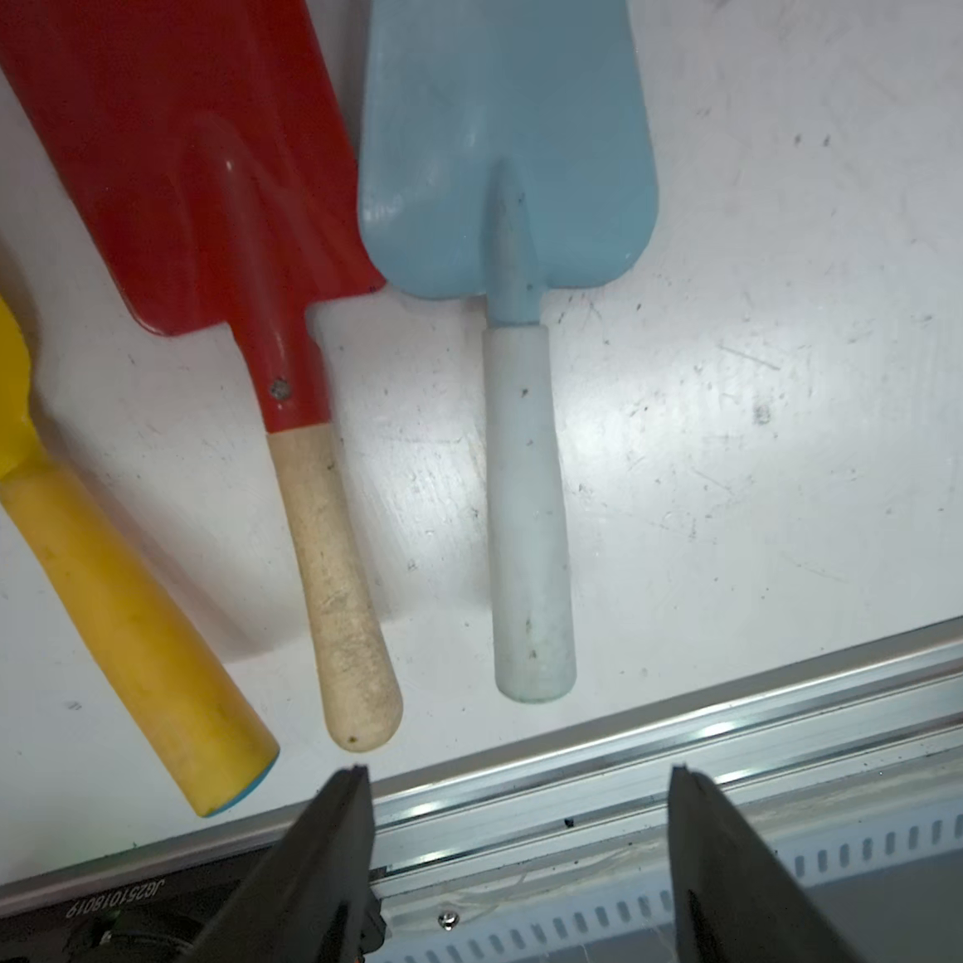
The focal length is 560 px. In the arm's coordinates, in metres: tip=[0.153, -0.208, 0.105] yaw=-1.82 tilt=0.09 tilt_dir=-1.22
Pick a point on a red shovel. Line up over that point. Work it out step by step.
Red shovel: at (177, 101)
Spot straight below the gripper: (496, 573)
Error right in the image ≈ -0.067 m
Error up in the image ≈ 0.110 m
Image right, in the arm's axes = (cos(yaw), sin(yaw)) = (cos(-1.82), sin(-1.82)) = (-0.247, -0.969)
Image up, in the arm's axes = (-sin(yaw), cos(yaw)) = (0.969, -0.247)
Move = error right · image right + error up · image up = -0.067 · (-0.247, -0.969) + 0.110 · (0.969, -0.247) = (0.123, 0.038) m
New position = tip + move = (0.153, -0.208) + (0.123, 0.038) = (0.276, -0.170) m
Length of the move = √(0.123² + 0.038²) = 0.129 m
Lined up to begin with (within 0.02 m)? 0.129 ≥ 0.02, so no
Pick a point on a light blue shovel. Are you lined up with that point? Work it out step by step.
Light blue shovel: at (504, 153)
Spot straight below the gripper: (496, 573)
Error right in the image ≈ 0.005 m
Error up in the image ≈ 0.100 m
Image right, in the arm's axes = (cos(yaw), sin(yaw)) = (cos(-1.82), sin(-1.82)) = (-0.247, -0.969)
Image up, in the arm's axes = (-sin(yaw), cos(yaw)) = (0.969, -0.247)
Move = error right · image right + error up · image up = 0.005 · (-0.247, -0.969) + 0.100 · (0.969, -0.247) = (0.096, -0.030) m
New position = tip + move = (0.153, -0.208) + (0.096, -0.030) = (0.249, -0.238) m
Length of the move = √(0.096² + (-0.030)²) = 0.101 m
Lined up (within 0.02 m)? 0.101 ≥ 0.02, so no
